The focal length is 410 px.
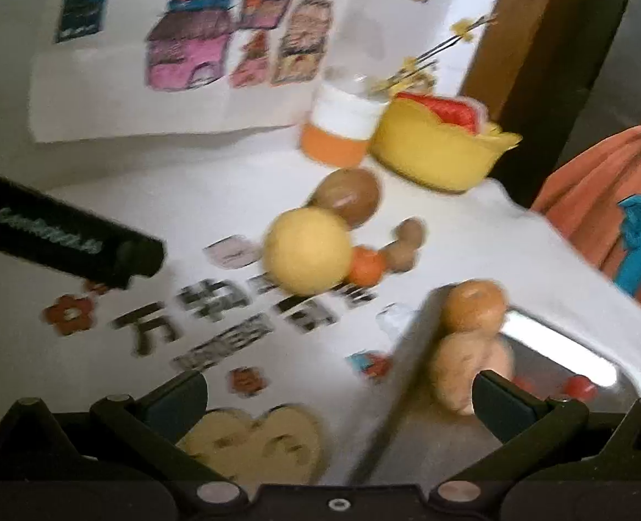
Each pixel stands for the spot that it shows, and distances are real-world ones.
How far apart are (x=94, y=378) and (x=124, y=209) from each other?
0.506ft

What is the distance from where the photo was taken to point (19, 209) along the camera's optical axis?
0.10 meters

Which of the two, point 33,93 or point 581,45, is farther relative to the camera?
point 581,45

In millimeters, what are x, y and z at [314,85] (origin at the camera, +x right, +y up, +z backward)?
(-9, 205, -452)

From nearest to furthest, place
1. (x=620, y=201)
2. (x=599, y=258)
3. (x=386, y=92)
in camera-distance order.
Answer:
(x=386, y=92) < (x=620, y=201) < (x=599, y=258)

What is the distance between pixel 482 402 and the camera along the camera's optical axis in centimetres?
11.4

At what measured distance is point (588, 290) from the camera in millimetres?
439

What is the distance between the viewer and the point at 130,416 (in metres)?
0.08

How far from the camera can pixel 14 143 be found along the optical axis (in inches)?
9.14

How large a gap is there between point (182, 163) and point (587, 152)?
29.39 inches

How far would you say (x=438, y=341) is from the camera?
26.8 cm

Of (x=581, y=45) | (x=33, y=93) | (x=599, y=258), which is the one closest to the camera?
(x=33, y=93)

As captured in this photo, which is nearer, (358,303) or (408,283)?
(358,303)

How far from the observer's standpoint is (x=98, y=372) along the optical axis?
177 millimetres

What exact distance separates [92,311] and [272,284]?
120mm

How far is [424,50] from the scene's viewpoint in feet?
1.93

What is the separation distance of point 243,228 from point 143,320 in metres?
0.13

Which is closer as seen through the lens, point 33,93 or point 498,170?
point 33,93

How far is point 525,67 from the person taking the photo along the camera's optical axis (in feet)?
1.82

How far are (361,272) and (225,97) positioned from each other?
20.6 centimetres

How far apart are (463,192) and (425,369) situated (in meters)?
0.38

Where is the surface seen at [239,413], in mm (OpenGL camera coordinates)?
(-40, -74, -187)

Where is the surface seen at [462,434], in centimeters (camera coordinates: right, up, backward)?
(8.1, -10.0, -21.1)
